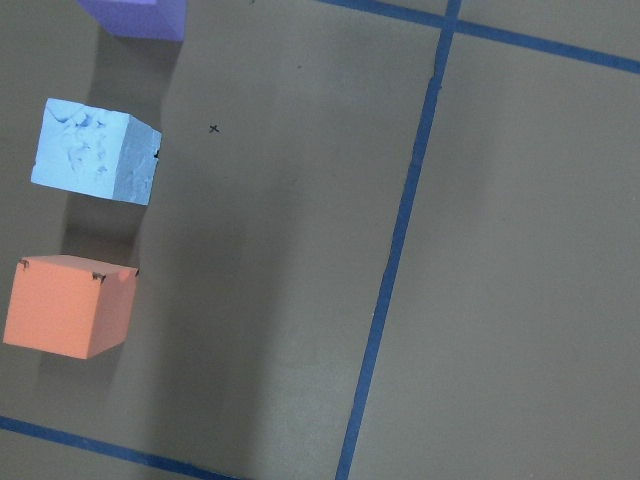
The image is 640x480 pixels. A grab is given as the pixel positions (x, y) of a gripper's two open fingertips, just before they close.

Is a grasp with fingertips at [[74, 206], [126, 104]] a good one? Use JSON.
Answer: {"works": true}

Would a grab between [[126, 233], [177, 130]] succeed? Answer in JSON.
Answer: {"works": false, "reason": "slips"}

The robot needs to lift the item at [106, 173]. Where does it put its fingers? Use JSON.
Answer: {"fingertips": [[89, 209], [111, 102]]}

